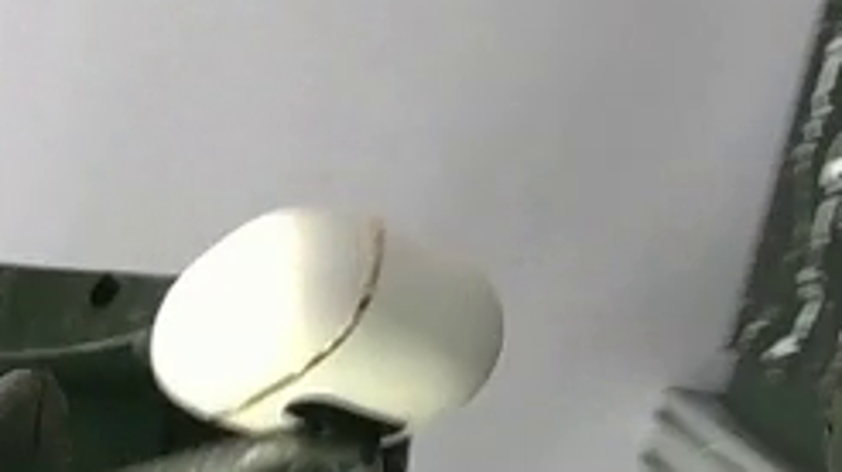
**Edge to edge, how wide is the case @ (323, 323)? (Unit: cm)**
Roughly 2.7 cm.

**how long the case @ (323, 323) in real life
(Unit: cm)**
I'd say 5.5 cm.

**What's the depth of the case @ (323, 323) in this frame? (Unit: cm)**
Roughly 18.4 cm from the viewpoint.

